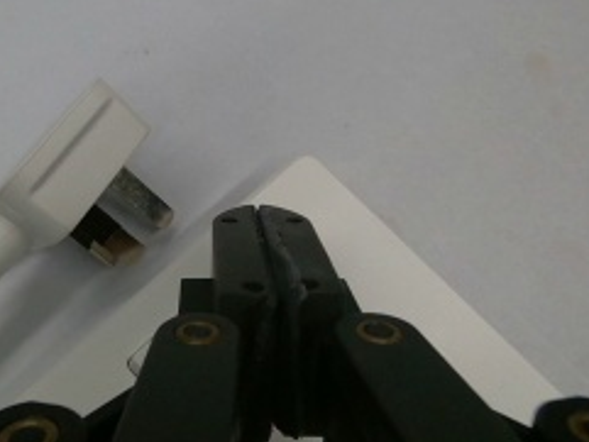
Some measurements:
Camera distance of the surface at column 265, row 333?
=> 7.9 cm
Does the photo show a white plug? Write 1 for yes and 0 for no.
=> 1
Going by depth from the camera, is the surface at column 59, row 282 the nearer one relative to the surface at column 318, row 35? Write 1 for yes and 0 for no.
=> 1
